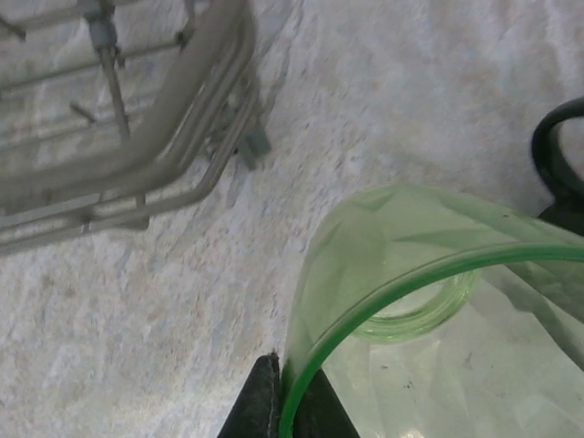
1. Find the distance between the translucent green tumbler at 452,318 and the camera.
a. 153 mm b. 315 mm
a. 153 mm
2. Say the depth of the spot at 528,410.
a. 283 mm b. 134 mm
b. 134 mm
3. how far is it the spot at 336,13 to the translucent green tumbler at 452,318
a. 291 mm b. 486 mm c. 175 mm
c. 175 mm
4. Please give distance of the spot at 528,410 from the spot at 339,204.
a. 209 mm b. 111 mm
b. 111 mm
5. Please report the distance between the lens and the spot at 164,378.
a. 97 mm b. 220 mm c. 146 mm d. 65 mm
b. 220 mm
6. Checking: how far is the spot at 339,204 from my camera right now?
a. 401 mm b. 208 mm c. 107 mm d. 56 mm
b. 208 mm
